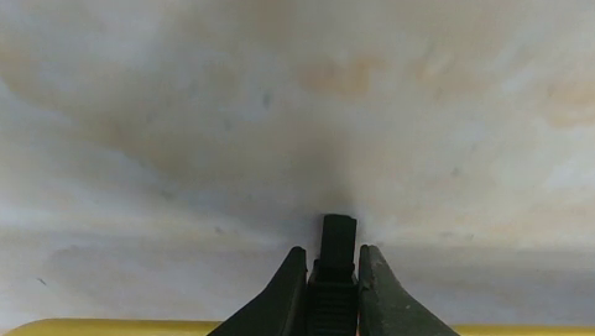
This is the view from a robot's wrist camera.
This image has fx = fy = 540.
**Question:** Is it the case that point (382,208) lies farther from the camera than point (546,73)?
**Answer:** yep

**Question:** Is it the case that point (415,284) lies farther from the camera than point (386,101)?
**Answer:** yep

**Question:** I'd like the distance from the camera to point (579,45).
**Answer:** 89 mm

**Question:** Depth reading at point (236,47)?
**Answer:** 96 mm

